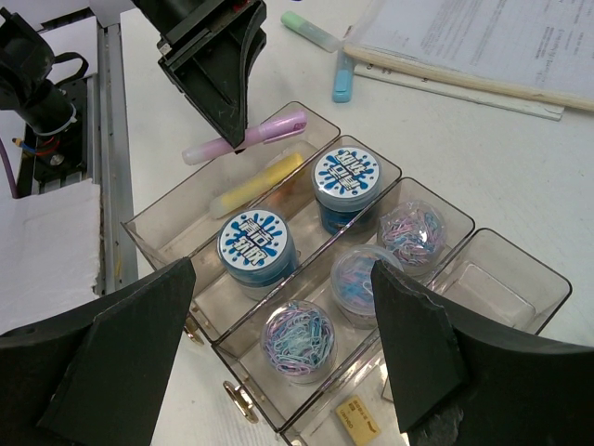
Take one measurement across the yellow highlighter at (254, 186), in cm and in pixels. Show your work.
True size ≈ 12.3 cm
Endpoints: (210, 212), (303, 158)
Apparent size = √((303 - 210)² + (212 - 158)²) = 108 px
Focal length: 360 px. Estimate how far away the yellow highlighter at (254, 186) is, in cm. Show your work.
Depth = focal length · true size / apparent size = 360 · 12.3 / 108 = 41.0 cm
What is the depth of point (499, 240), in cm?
30.4
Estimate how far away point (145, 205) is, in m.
0.444
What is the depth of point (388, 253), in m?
0.303
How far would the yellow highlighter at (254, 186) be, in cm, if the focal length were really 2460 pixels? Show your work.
Depth = focal length · true size / apparent size = 2460 · 12.3 / 108 = 280.2 cm
